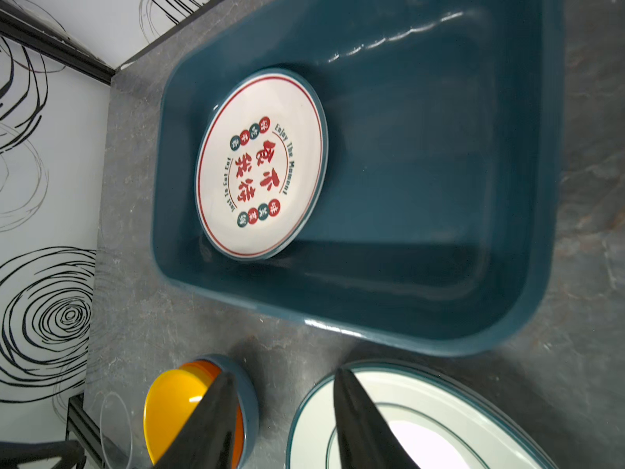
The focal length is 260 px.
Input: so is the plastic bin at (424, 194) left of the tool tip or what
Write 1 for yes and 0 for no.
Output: 0
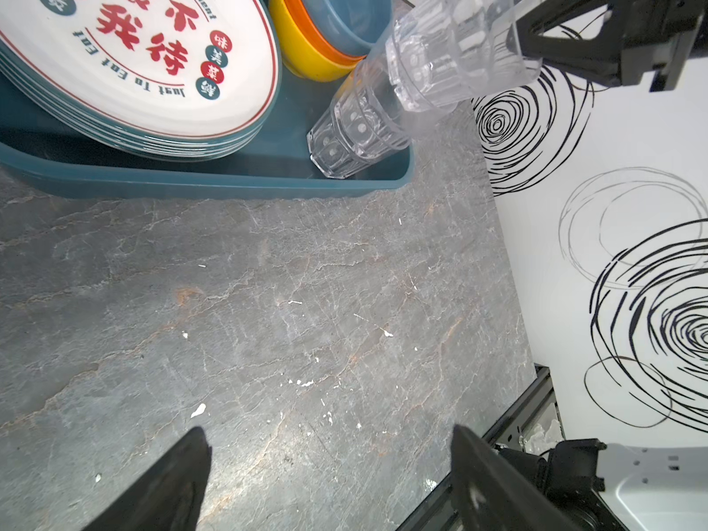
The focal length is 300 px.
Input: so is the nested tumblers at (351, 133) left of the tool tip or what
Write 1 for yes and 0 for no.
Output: 0
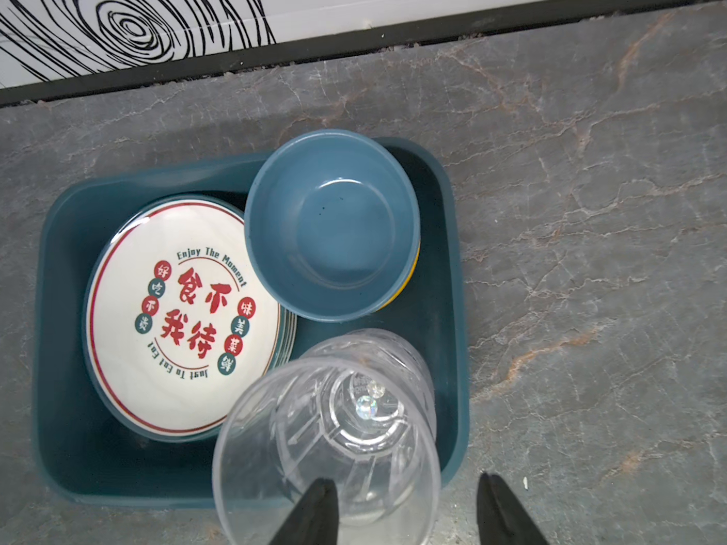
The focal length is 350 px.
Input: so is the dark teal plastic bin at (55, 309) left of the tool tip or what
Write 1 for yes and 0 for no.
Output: 1
